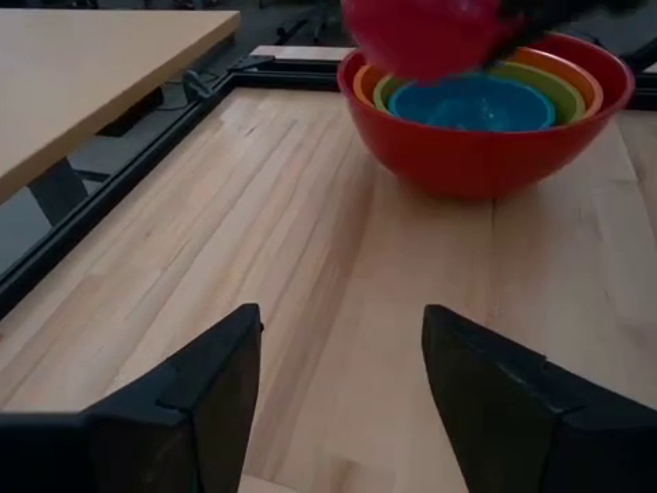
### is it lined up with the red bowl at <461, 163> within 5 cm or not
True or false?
False

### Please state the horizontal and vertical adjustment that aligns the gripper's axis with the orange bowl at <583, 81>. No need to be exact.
25 cm to the right, 6 cm up

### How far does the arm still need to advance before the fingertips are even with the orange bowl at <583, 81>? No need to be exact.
35 cm

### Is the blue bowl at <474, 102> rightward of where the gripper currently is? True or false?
True

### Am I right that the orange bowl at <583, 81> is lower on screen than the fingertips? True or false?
False

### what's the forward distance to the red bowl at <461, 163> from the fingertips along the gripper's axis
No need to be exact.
27 cm

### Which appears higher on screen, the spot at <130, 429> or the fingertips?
The fingertips

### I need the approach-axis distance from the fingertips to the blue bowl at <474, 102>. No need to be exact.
40 cm

